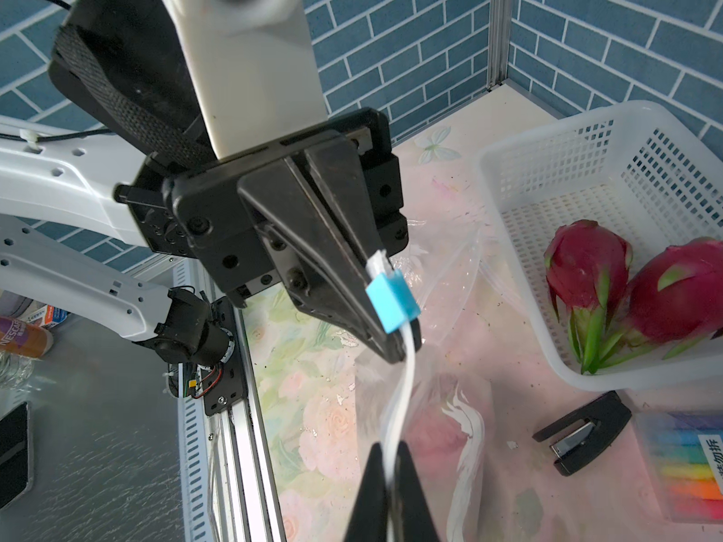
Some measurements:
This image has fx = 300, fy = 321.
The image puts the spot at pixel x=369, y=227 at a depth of 10.8 cm.
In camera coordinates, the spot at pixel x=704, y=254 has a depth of 30.3 cm.
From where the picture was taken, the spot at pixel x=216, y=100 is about 12.2 cm away.
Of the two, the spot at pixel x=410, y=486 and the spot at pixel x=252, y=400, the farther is the spot at pixel x=252, y=400.
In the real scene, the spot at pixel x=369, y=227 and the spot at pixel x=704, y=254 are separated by 41.4 cm, point to point.
